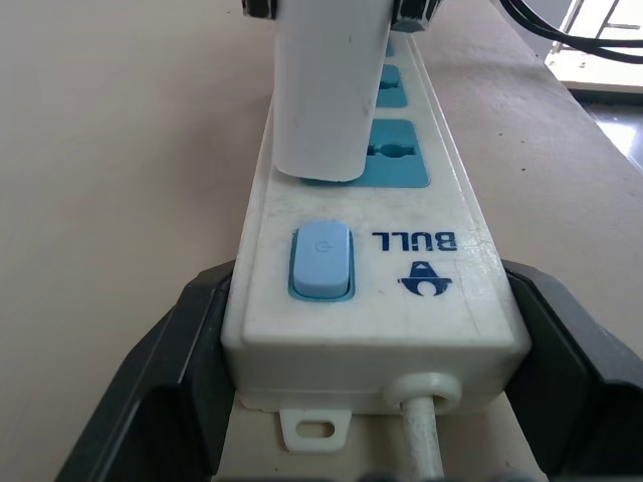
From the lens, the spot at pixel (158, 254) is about 12.4 cm away.
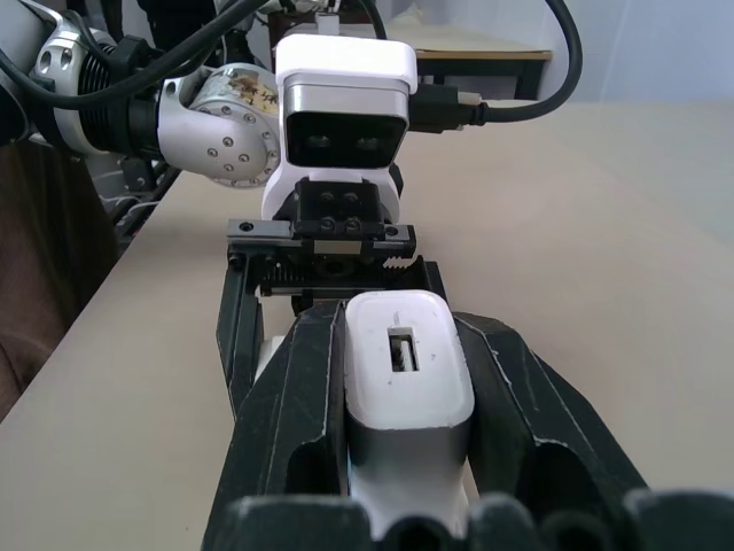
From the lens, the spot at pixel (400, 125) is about 15.2 cm away.
